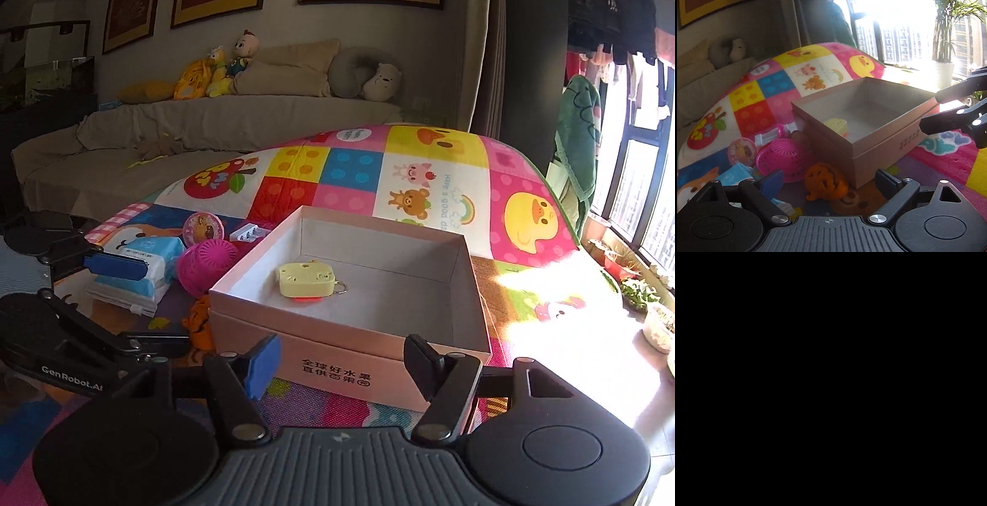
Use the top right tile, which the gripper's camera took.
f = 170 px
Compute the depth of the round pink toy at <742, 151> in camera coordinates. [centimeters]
25 centimetres
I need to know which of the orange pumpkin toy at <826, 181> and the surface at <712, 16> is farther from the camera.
The surface at <712, 16>
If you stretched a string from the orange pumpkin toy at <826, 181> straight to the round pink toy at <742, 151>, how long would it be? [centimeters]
16 centimetres
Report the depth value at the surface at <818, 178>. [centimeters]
19 centimetres
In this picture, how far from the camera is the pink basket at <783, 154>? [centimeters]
21 centimetres
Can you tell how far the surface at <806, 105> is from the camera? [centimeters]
34 centimetres
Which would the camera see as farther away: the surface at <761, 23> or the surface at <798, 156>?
The surface at <761, 23>
